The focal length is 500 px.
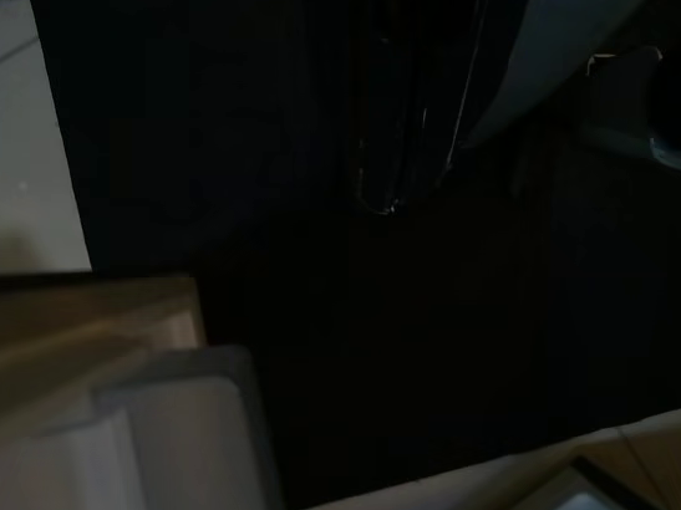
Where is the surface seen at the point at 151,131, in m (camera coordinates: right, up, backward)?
(-0.228, 0.149, -0.596)

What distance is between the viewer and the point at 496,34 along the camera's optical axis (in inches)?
2.64

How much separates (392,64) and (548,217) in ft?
2.067

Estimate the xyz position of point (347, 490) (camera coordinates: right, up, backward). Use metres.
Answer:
(0.010, -0.300, -0.611)

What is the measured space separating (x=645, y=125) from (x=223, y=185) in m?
0.452

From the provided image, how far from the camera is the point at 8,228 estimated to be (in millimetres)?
578

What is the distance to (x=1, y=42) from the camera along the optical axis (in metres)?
0.584

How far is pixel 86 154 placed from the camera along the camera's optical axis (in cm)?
58.8

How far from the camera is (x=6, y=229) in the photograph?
57.8 centimetres

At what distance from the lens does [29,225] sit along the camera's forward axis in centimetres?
58.1

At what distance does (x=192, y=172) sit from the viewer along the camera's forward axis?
1.962 ft

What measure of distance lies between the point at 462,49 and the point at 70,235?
2.023 feet

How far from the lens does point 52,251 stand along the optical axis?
1.909 ft

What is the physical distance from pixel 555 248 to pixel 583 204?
70 millimetres

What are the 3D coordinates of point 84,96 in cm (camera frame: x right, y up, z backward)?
(-30.6, 18.9, -59.0)

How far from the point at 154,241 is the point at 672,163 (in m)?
0.538

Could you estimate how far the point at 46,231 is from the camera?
22.91 inches

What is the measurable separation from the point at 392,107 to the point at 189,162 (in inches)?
22.22
